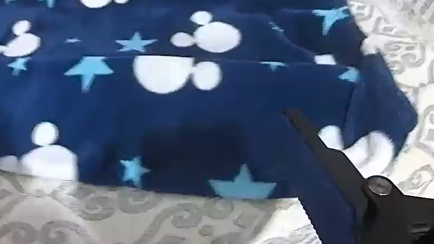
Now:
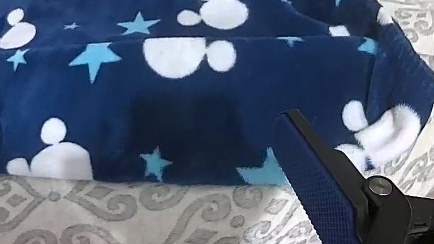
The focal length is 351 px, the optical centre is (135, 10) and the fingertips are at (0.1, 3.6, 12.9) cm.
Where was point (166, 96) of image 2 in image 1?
[151, 109]
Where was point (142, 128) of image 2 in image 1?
[126, 137]
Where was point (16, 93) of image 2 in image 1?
[13, 96]
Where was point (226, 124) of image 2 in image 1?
[205, 139]
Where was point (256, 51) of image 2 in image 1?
[239, 73]
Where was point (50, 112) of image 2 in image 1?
[42, 116]
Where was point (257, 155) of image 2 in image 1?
[231, 169]
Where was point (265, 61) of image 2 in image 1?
[248, 83]
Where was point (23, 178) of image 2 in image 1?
[12, 174]
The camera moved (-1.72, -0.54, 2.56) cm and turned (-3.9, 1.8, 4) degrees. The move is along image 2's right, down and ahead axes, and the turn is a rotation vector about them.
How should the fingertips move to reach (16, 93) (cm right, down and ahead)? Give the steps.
In image 1: (13, 96)
Lens distortion: too large to triangulate
Depth by eye ~ 34.5 cm
Right of the camera ~ -12.5 cm
Down from the camera ~ 8.7 cm
From the fingertips = (right, down, depth) - fingertips = (-12.5, 8.7, 34.5) - (0.1, 3.6, 12.9) = (-12.6, 5.1, 21.6) cm
Between the fingers? no
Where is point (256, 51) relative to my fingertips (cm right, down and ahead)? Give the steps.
In image 1: (239, 73)
Lens distortion: small
With the camera's turn undone = (239, 73) rotated by (3.9, -1.8, -4) degrees = (229, 41)
Parallax in x = 229 - 256 = -27 px
Pixels from centre = 229 - 135 = 94 px
Depth = (focal length * move right - pixels from centre * move ahead) / parallax = (351 * (-1.72) - 94 * 2.56) / (-27) = (-603.72 - 240.64) / (-27) = -844.36 / (-27) = 31.3 cm
Right of the camera ~ 11.3 cm
Down from the camera ~ 3.9 cm
From the fingertips = (right, down, depth) - fingertips = (11.3, 3.9, 31.3) - (0.1, 3.6, 12.9) = (11.2, 0.3, 18.4) cm
Between the fingers? no
